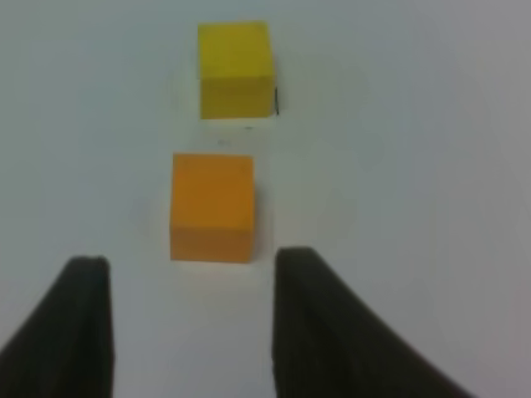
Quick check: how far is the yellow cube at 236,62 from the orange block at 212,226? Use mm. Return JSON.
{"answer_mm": 100}

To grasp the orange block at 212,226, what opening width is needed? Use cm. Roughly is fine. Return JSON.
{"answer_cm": 4}

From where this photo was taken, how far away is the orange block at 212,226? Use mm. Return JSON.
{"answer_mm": 355}

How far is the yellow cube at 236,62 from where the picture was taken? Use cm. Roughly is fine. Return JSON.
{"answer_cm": 41}

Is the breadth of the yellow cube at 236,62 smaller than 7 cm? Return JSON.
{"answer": true}

